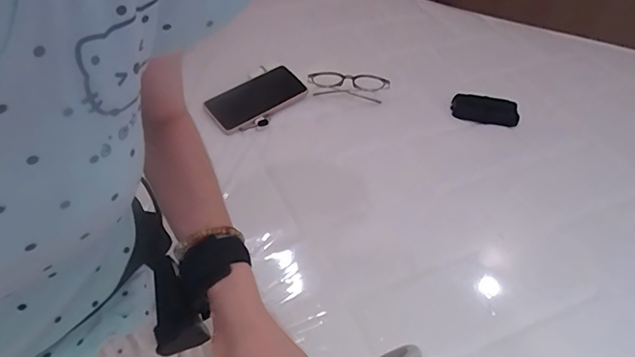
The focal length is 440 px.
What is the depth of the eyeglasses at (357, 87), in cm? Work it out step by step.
Edge pixels: (307, 77), (390, 87)
True size ≈ 14.6 cm
Apparent size = √((390 - 307)² + (87 - 77)²) = 84 px
Distance = focal length × true size / apparent size = 440 × 14.6 / 84 = 76.5 cm
